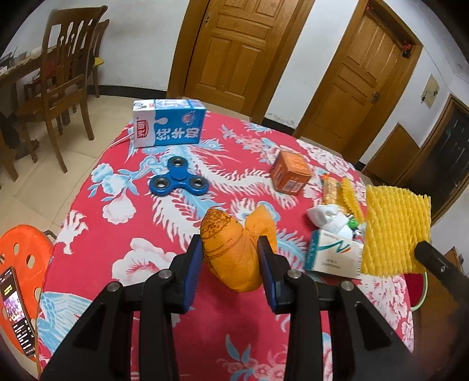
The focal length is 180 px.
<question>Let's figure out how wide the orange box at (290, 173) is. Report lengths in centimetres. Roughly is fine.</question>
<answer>~6 cm.</answer>
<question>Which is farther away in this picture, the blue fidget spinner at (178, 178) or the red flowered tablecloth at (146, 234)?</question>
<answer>The blue fidget spinner.</answer>
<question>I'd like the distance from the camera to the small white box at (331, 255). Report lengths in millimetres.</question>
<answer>~179 mm.</answer>
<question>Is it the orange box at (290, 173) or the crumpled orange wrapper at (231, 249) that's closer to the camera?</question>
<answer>The crumpled orange wrapper.</answer>
